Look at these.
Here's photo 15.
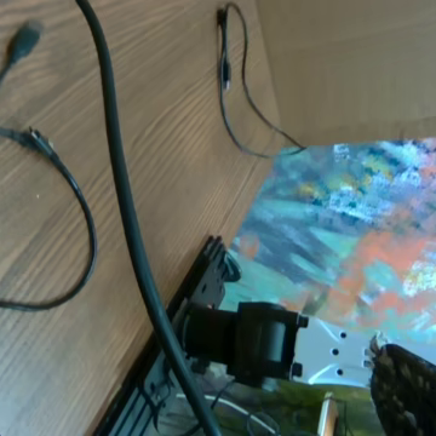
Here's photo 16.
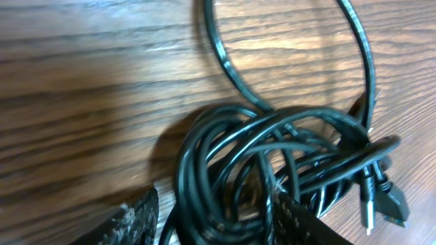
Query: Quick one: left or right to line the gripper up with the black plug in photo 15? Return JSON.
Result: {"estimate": "left"}
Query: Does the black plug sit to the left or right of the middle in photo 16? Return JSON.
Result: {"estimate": "right"}
